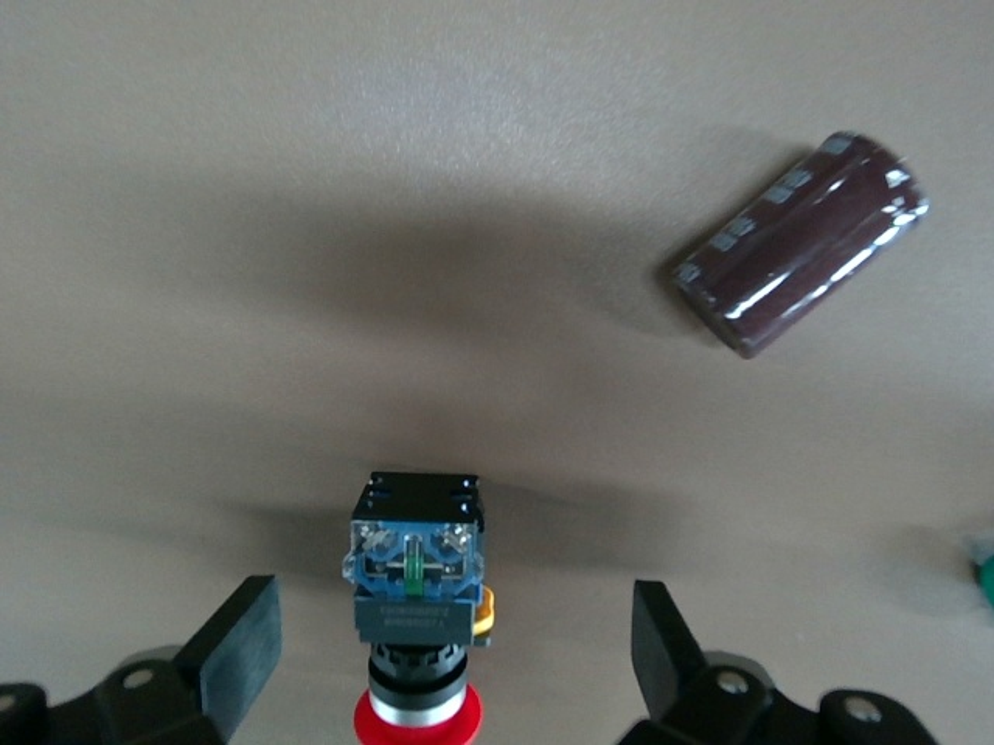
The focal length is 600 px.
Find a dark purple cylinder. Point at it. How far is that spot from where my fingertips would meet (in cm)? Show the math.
Where the fingertips would meet: at (461, 593), depth ≈ 16.4 cm
Dark purple cylinder: at (850, 197), depth ≈ 13.6 cm
Ahead = object depth - fingertip depth = 13.6 - 16.4 = -2.8 cm
Right of the fingertips ≈ 9.1 cm
Down from the fingertips ≈ -10.0 cm
Distance = √(ahead² + right² + down²) = √((-2.8)² + 9.1² + (-10.0)²) = 13.8 cm
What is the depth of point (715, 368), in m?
0.17
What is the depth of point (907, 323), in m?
0.17
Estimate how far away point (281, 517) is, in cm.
18.3
